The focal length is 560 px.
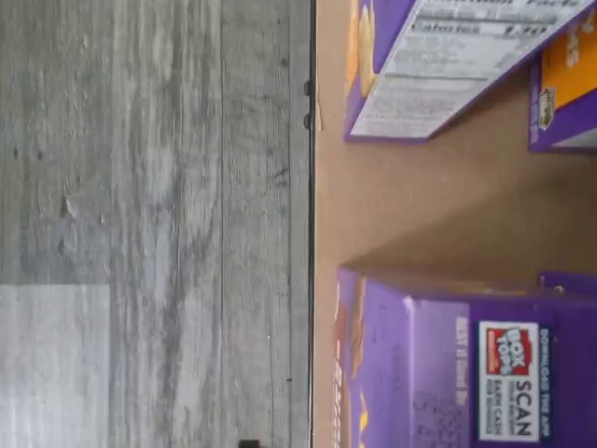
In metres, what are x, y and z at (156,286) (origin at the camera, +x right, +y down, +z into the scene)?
(-0.104, 0.036, 0.389)

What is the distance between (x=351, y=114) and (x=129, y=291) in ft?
0.69

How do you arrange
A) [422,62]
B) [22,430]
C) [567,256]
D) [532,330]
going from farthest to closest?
[22,430], [567,256], [422,62], [532,330]

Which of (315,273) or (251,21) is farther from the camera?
(251,21)

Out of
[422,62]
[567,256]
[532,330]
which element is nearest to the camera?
[532,330]

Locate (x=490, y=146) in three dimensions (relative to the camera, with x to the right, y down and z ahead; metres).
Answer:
(0.105, -0.050, 0.324)

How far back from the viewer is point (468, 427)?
12.0 cm

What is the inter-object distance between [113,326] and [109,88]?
0.16 meters

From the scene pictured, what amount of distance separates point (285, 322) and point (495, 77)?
241mm

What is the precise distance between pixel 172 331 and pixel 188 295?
27 millimetres

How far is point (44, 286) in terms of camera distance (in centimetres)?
38.7

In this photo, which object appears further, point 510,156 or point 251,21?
point 251,21

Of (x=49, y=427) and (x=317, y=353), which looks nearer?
(x=317, y=353)

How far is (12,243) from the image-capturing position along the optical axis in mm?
387

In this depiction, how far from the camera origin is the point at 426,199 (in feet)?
1.06

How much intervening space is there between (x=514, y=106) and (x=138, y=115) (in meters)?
0.24

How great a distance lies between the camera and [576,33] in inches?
10.57

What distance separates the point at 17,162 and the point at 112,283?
105 millimetres

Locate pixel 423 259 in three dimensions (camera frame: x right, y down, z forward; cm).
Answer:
(6.8, 1.4, 32.3)

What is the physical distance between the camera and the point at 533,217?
0.32m

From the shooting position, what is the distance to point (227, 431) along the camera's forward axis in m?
0.39

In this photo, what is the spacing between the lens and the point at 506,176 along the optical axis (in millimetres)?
324

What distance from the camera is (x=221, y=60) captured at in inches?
15.50
